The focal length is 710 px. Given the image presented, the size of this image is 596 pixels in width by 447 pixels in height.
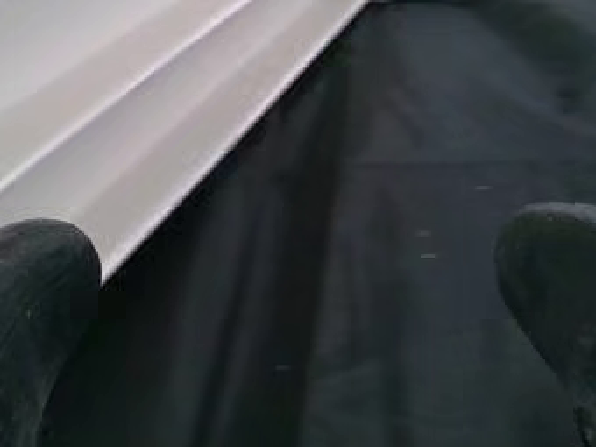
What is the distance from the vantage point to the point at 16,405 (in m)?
0.073

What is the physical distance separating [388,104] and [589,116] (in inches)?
3.55

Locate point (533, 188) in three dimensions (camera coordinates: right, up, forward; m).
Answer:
(0.087, 0.014, 0.274)

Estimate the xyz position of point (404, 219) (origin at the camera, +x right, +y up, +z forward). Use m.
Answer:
(0.038, 0.002, 0.264)

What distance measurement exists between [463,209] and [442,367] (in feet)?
0.280

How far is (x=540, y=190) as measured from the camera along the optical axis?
0.272 metres

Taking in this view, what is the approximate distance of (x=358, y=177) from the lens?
0.959 feet

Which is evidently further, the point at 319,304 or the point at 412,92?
the point at 412,92

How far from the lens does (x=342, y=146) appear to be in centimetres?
31.4

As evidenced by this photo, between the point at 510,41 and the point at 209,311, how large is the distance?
0.899ft

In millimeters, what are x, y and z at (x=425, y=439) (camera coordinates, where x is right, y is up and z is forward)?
(30, -51, 177)

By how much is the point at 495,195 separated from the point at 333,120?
9.3 cm

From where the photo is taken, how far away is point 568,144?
0.995ft

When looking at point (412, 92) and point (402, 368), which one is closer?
point (402, 368)

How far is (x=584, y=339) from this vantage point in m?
0.085

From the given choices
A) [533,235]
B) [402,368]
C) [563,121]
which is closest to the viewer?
[533,235]

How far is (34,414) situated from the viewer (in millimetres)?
79

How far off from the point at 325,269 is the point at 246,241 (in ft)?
0.105

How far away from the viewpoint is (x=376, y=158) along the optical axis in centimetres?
30.5

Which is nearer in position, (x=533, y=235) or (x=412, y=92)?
(x=533, y=235)

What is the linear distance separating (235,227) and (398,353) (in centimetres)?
8.4

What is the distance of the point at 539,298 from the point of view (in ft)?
0.312

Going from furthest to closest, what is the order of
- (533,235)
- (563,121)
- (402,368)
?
(563,121), (402,368), (533,235)
